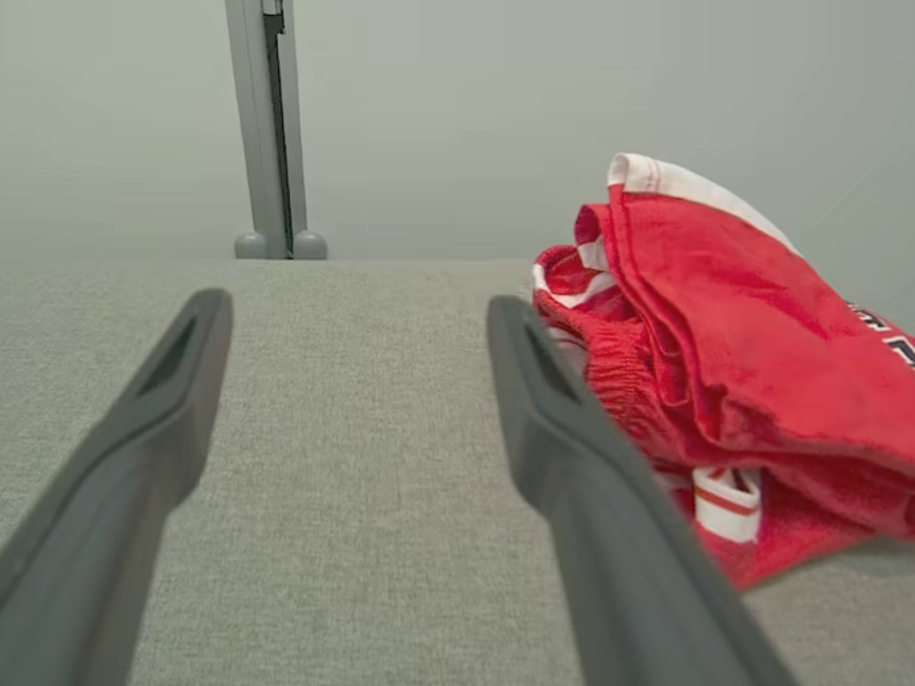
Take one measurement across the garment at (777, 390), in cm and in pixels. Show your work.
Physical span ≈ 17.7 cm
Opposite edges: (609, 189), (900, 538)
Apparent span = √((900 − 609)² + (538 − 189)²) = 454 px
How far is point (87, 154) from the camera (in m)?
0.734
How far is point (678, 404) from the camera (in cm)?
23.6
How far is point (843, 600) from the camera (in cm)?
23.5
